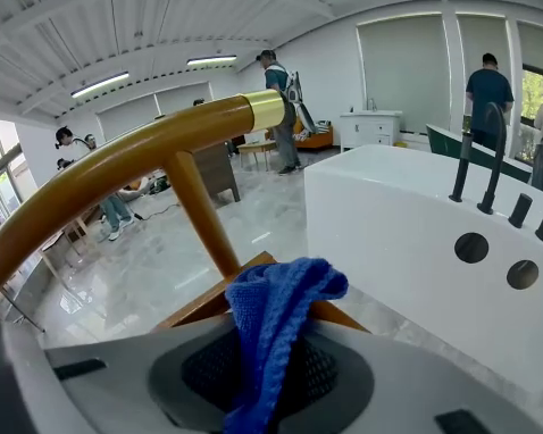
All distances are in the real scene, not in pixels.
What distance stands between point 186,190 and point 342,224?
0.72 metres

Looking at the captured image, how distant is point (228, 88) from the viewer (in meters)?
4.44

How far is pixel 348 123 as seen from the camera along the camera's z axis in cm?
284.6

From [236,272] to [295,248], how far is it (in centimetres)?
107.8

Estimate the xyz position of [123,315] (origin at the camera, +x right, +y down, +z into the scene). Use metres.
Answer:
(-1.053, 0.681, 0.869)

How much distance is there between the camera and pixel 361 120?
8.653 feet

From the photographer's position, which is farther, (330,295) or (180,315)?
(180,315)

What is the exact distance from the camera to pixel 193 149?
3.92 inches

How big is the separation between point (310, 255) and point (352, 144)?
9.284 ft

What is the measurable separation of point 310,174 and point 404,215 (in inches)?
16.24

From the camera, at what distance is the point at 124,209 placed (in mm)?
2160

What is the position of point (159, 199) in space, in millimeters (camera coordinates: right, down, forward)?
(-2126, -366, 2941)

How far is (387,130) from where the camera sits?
7.820 ft

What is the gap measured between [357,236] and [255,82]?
5.41 m

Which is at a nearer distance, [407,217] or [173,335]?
[173,335]

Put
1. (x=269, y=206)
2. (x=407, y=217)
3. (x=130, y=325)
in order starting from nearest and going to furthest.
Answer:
1. (x=407, y=217)
2. (x=130, y=325)
3. (x=269, y=206)

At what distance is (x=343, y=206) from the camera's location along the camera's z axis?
0.69 meters

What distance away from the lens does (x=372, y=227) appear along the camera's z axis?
61.7cm

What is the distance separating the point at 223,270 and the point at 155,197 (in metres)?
3.86

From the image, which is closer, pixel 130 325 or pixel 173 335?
pixel 173 335

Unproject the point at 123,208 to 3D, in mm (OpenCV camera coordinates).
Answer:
(-2262, -171, 2147)

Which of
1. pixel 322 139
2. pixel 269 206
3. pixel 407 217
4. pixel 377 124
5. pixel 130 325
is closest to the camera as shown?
pixel 407 217

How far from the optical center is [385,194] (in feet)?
1.73
